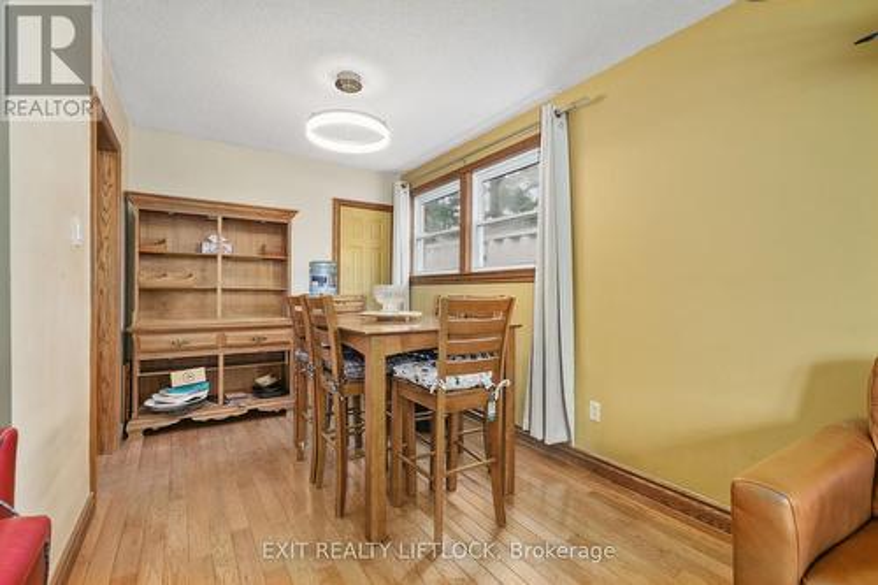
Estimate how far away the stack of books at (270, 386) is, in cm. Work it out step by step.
Endpoints: (251, 387), (287, 387)
Physical size ≈ 31.5 cm
Apparent size = 287 - 251 = 36 px
Focal length ≈ 410 px
Distance = focal length * physical size / apparent size = 410 * 31.5 / 36 = 358.8 cm
